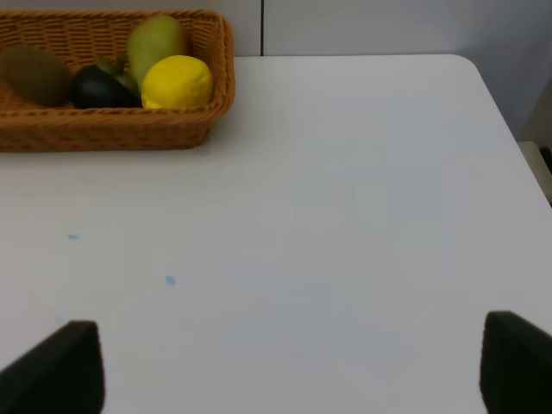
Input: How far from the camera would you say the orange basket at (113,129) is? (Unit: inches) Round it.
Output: About 20 inches
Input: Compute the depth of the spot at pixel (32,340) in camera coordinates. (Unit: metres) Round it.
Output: About 0.40 metres
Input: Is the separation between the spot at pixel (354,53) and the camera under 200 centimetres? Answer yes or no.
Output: Yes
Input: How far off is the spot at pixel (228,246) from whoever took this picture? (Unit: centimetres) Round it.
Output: About 46 centimetres
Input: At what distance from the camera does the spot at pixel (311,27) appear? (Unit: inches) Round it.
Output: About 26 inches
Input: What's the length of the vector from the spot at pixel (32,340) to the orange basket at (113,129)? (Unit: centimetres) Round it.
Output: About 20 centimetres
